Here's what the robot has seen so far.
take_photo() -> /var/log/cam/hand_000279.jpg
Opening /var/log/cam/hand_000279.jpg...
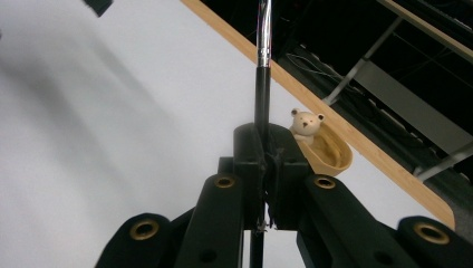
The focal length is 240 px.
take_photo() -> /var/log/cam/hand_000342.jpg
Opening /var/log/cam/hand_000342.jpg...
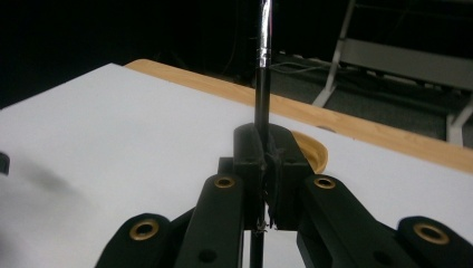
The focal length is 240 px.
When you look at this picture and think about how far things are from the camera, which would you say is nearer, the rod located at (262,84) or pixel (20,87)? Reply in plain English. The rod located at (262,84) is closer to the camera.
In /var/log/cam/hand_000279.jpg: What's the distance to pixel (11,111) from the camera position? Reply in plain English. The depth is 9.6 inches.
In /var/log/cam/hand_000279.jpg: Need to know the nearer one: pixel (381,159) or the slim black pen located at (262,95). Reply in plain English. The slim black pen located at (262,95).
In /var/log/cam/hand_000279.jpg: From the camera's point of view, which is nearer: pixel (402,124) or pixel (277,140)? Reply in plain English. Pixel (277,140), by the look of it.
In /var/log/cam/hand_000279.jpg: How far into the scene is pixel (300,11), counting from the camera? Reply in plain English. Around 60.5 inches.
